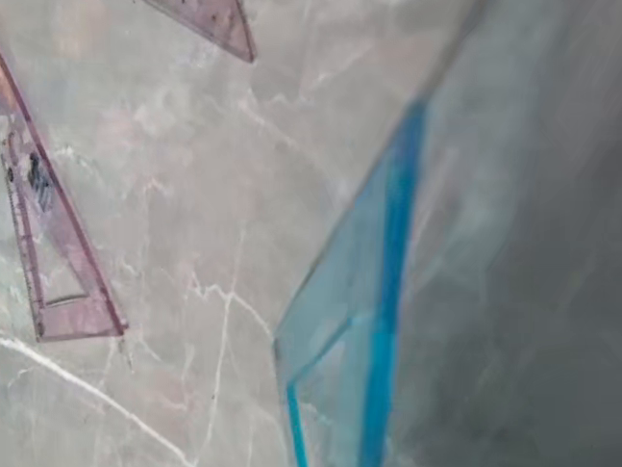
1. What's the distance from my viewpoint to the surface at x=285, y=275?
Roughly 5.0 inches
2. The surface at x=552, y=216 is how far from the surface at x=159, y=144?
Roughly 3.8 inches
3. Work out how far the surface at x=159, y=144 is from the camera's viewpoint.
Roughly 6.1 inches
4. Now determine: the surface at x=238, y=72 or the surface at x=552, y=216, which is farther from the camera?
The surface at x=238, y=72
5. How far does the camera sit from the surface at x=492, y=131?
Roughly 3.6 inches
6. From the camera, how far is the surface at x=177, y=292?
Roughly 6.2 inches
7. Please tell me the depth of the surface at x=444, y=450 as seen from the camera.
Roughly 4.0 inches
